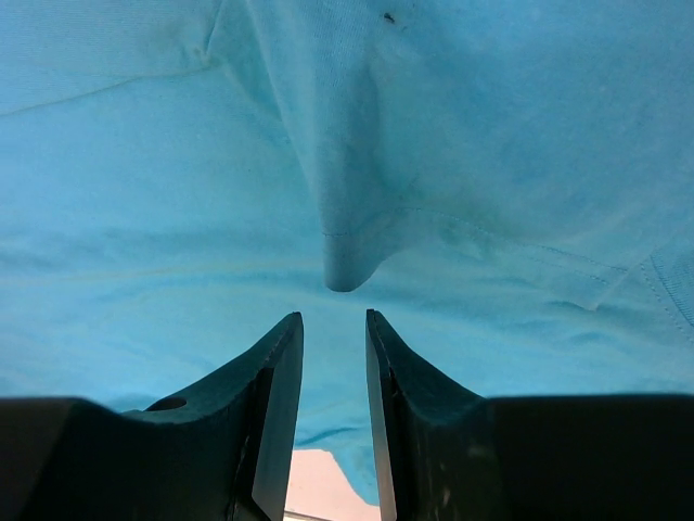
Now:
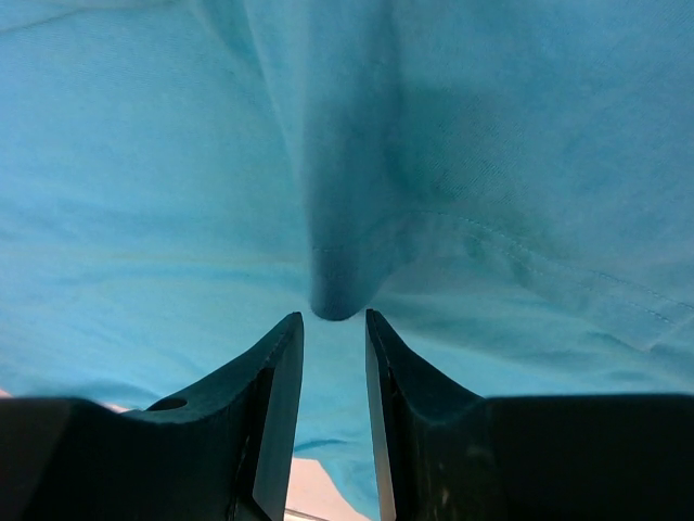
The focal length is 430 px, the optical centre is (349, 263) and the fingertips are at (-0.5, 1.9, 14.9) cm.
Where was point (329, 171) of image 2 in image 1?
[334, 178]
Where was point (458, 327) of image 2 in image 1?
[444, 307]
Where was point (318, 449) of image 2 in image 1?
[330, 439]
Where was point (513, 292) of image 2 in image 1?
[483, 272]
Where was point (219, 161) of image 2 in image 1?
[242, 180]
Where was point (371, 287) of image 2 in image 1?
[369, 266]
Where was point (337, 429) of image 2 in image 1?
[348, 416]
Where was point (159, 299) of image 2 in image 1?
[186, 307]
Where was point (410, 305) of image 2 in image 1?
[402, 290]
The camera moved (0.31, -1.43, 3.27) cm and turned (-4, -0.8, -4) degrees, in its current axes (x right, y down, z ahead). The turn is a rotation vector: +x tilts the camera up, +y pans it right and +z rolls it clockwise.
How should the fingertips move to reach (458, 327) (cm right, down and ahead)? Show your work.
Same point in image 1: (444, 307)
Lens distortion: small
With the camera's turn undone = (444, 307) rotated by (4, 0.8, 4) degrees = (448, 284)
Parallax in y = 284 - 327 = -43 px
Pixels from centre = 284 - 263 = 21 px
Depth = (focal length · move down - pixels from centre · move ahead) / parallax = (430 · (-1.43) - 21 · 3.27) / (-43) = (-614.9 - 68.67) / (-43) = -683.57 / (-43) = 15.9 cm
Right of the camera = (x - centre x) · depth / focal length = (458 - 349) · 15.9 / 430 = 4.0 cm
Down from the camera = (y - centre y) · depth / focal length = (327 - 263) · 15.9 / 430 = 2.4 cm
From the fingertips = (right, down, depth) - fingertips = (4.0, 2.4, 15.9) - (-0.5, 1.9, 14.9) = (4.5, 0.5, 1.0) cm
Between the fingers? maybe
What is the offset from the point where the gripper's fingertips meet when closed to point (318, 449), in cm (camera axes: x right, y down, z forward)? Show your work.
Same point in image 1: (330, 439)
Lens distortion: small
With the camera's turn undone = (330, 439) rotated by (4, 0.8, 4) degrees = (326, 403)
Parallax in y = 403 - 449 = -46 px
Pixels from centre = 403 - 263 = 140 px
Depth = (focal length · move down - pixels from centre · move ahead) / parallax = (430 · (-1.43) - 140 · 3.27) / (-46) = (-614.9 - 457.8) / (-46) = -1072.7 / (-46) = 23.3 cm
Right of the camera = (x - centre x) · depth / focal length = (318 - 349) · 23.3 / 430 = -1.7 cm
Down from the camera = (y - centre y) · depth / focal length = (449 - 263) · 23.3 / 430 = 10.1 cm
From the fingertips = (right, down, depth) - fingertips = (-1.7, 10.1, 23.3) - (-0.5, 1.9, 14.9) = (-1.2, 8.2, 8.4) cm
Between the fingers? no
